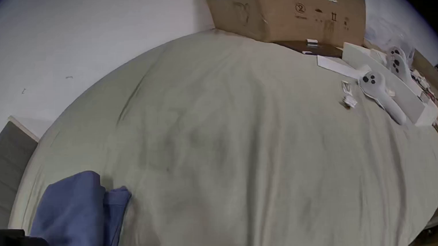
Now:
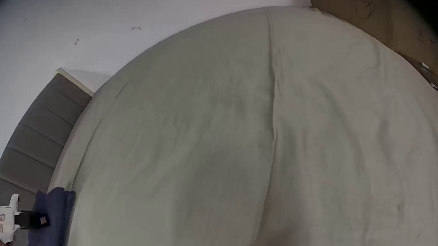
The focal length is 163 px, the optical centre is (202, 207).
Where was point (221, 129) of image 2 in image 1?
[86, 162]
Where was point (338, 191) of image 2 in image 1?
[122, 176]
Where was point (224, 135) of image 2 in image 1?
[86, 165]
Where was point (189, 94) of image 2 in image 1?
[82, 142]
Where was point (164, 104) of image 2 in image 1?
[71, 151]
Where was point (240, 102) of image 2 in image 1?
[99, 142]
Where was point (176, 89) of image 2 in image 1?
[78, 138]
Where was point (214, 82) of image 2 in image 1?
[94, 131]
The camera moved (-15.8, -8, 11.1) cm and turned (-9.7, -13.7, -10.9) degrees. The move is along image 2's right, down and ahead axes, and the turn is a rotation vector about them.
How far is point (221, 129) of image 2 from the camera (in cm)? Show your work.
Same point in image 1: (86, 162)
Lens distortion: too large to triangulate
Estimated depth ≈ 17.3 cm
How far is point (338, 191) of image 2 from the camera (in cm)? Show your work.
Same point in image 1: (122, 176)
Lens distortion: too large to triangulate
Estimated depth ≈ 10.3 cm
